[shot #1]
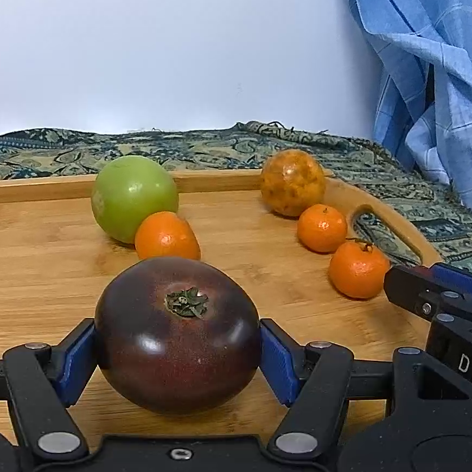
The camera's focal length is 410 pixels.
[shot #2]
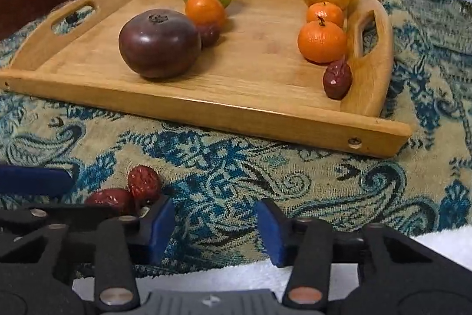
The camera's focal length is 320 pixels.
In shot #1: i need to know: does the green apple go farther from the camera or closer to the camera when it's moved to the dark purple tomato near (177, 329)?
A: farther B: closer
B
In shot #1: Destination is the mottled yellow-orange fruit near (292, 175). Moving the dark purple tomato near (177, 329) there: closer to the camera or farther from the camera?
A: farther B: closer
A
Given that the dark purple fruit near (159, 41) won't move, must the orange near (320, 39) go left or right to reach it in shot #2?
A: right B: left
B
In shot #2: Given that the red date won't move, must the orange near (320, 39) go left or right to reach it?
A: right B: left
B
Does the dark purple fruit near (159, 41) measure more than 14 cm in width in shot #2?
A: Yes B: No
B
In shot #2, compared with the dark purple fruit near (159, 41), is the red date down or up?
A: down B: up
A
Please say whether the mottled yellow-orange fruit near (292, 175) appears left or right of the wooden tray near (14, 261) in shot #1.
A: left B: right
B
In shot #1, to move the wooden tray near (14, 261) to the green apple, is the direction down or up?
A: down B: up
B
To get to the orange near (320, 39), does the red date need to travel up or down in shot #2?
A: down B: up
B
